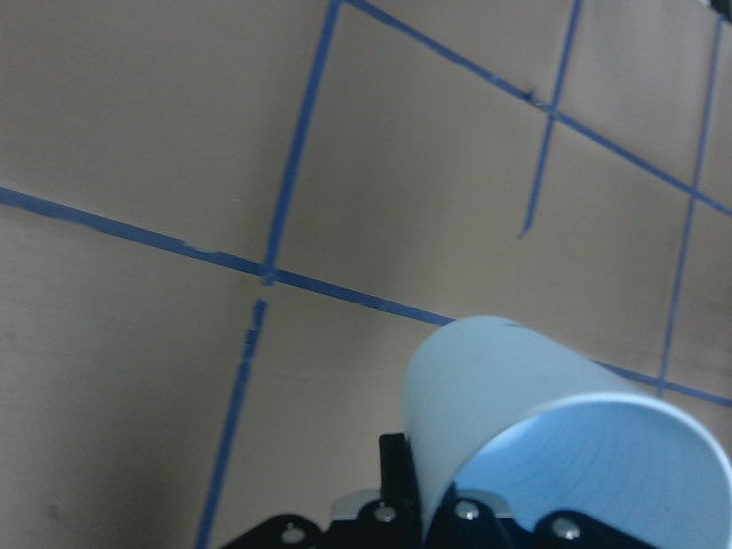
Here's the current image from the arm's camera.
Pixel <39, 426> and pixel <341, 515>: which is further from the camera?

pixel <39, 426>

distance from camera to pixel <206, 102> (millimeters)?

~391 mm

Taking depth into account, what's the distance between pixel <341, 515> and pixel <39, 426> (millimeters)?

~318 mm

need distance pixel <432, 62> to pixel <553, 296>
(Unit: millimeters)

~263 mm

